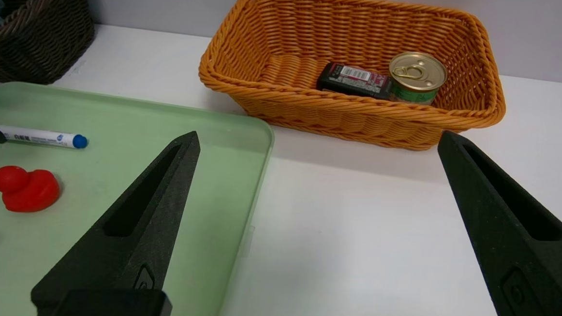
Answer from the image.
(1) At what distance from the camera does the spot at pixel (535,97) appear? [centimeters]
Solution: That's 40.4 cm.
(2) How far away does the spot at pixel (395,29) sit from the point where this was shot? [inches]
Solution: 15.5 in.
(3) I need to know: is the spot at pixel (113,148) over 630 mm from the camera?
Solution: No.
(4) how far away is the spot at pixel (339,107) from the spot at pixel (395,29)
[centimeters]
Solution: The distance is about 18.8 cm.
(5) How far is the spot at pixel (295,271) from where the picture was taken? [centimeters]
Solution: The depth is 27.8 cm.
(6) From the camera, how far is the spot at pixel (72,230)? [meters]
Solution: It's 0.305 m away.
